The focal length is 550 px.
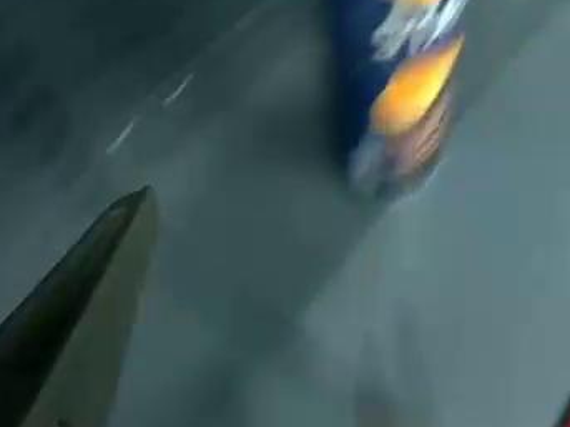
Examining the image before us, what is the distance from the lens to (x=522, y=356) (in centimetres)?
26.8

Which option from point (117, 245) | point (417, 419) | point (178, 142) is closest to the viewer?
point (117, 245)

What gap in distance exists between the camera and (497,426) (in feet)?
0.822

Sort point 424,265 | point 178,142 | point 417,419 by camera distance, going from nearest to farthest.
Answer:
point 417,419
point 424,265
point 178,142

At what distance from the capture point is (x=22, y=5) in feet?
0.923

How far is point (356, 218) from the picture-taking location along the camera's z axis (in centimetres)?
33.6

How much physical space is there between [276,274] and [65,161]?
139 mm

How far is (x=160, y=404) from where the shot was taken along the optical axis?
28.5cm

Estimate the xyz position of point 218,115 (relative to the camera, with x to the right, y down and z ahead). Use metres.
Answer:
(-0.047, -0.069, 0.399)

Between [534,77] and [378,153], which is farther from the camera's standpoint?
[534,77]

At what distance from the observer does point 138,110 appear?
354 millimetres

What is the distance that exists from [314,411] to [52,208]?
0.640 ft

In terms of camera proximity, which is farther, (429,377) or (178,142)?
(178,142)

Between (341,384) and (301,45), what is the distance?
0.281 metres

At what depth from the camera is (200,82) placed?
15.02 inches

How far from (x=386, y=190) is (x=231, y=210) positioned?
0.100 m

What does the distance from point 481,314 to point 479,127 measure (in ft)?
0.469

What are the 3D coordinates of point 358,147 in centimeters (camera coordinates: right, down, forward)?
(4.1, -3.6, 30.5)

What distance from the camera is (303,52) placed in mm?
441

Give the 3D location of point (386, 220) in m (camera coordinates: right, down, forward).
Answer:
(0.063, 0.005, 0.332)

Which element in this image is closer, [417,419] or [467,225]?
[417,419]

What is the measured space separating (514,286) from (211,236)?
0.596 feet

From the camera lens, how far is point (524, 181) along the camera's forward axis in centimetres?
33.4
